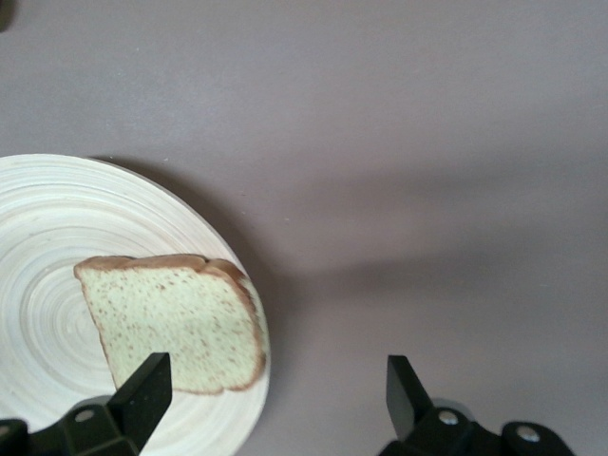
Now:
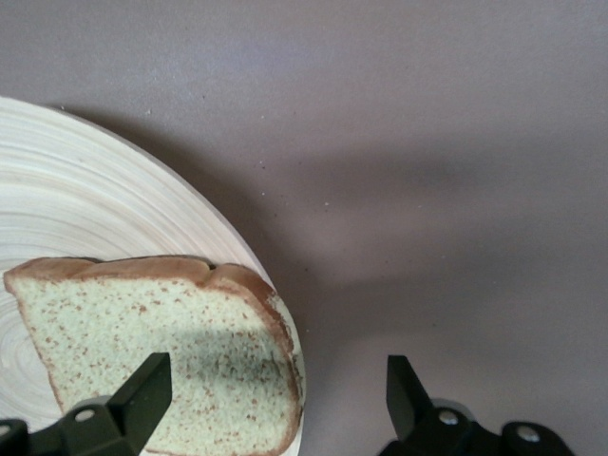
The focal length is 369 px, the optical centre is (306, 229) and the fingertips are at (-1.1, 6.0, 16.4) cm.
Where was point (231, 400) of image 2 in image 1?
[218, 348]
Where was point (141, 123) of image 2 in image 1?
[161, 166]
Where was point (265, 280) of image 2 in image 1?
[239, 269]
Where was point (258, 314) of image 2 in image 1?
[233, 289]
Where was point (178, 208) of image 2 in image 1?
[184, 223]
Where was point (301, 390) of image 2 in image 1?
[263, 340]
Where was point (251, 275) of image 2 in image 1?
[230, 265]
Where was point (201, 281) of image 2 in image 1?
[199, 269]
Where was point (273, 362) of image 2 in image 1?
[243, 320]
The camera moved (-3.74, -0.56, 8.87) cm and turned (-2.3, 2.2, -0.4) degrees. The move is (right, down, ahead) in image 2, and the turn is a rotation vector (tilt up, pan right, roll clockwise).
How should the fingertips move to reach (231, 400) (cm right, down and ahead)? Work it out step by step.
In image 1: (218, 348)
Lens distortion: small
With the camera's turn undone = (218, 348) rotated by (2.3, -2.2, 0.4) degrees = (203, 332)
Disparity in y = 332 - 400 = -68 px
Pixels from centre = 332 - 229 = 103 px
Depth = (focal length * move down - pixels from centre * move ahead) / disparity = (369 * (-0.56) - 103 * 8.87) / (-68) = (-206.64 - 913.61) / (-68) = -1120.25 / (-68) = 16.5 cm
Right of the camera = (x - centre x) * depth / focal length = (231 - 306) * 16.5 / 369 = -3.4 cm
Down from the camera = (y - centre y) * depth / focal length = (400 - 229) * 16.5 / 369 = 7.6 cm
From the fingertips = (right, down, depth) - fingertips = (-3.4, 7.6, 16.5) - (-1.1, 6.0, 16.4) = (-2.3, 1.6, 0.1) cm
Between the fingers? maybe
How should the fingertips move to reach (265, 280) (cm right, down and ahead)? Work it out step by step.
In image 1: (239, 269)
Lens distortion: small
With the camera's turn undone = (239, 269) rotated by (2.3, -2.2, 0.4) degrees = (224, 254)
Disparity in x = 224 - 265 = -41 px
Pixels from centre = 224 - 306 = -82 px
Depth = (focal length * move right - pixels from centre * move ahead) / disparity = (369 * (-3.74) - (-82) * 8.87) / (-41) = (-1380.06 - (-727.34)) / (-41) = -652.72 / (-41) = 15.9 cm
Right of the camera = (x - centre x) * depth / focal length = (265 - 306) * 15.9 / 369 = -1.8 cm
Down from the camera = (y - centre y) * depth / focal length = (280 - 229) * 15.9 / 369 = 2.2 cm
From the fingertips = (right, down, depth) - fingertips = (-1.8, 2.2, 15.9) - (-1.1, 6.0, 16.4) = (-0.7, -3.8, -0.5) cm
Between the fingers? no
